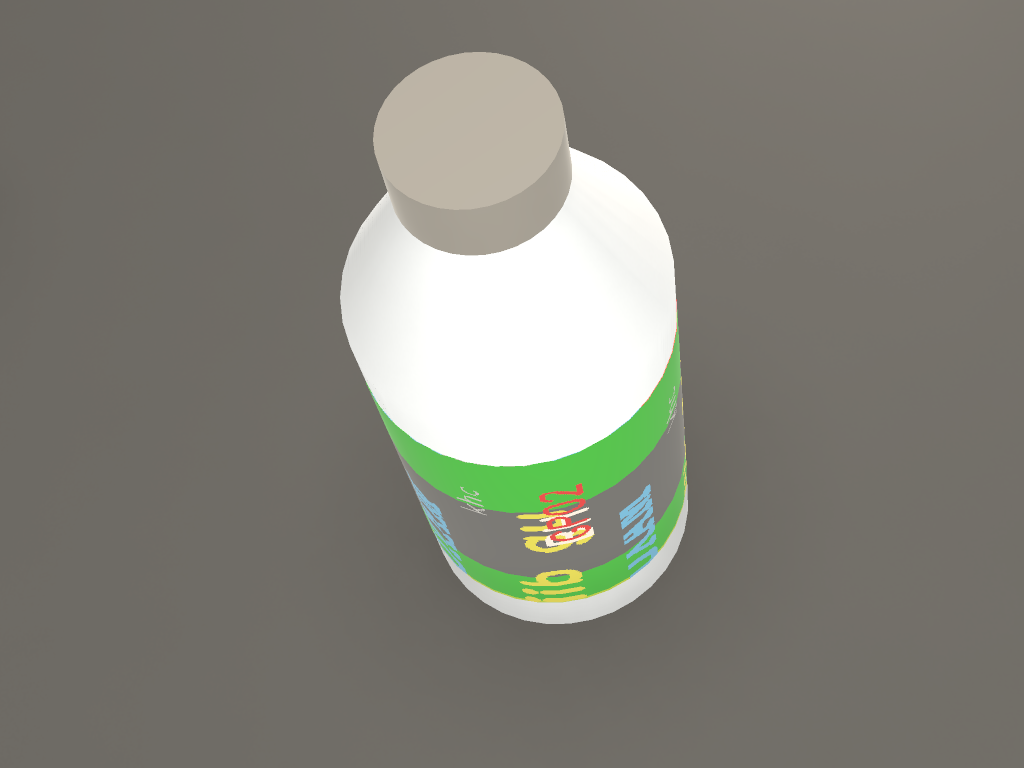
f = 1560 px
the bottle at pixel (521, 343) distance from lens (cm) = 25.8
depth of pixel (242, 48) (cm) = 44.9
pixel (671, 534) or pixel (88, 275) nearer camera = pixel (671, 534)
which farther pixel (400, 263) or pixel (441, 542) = pixel (441, 542)
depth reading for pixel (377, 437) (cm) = 38.6
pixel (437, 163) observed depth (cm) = 23.9
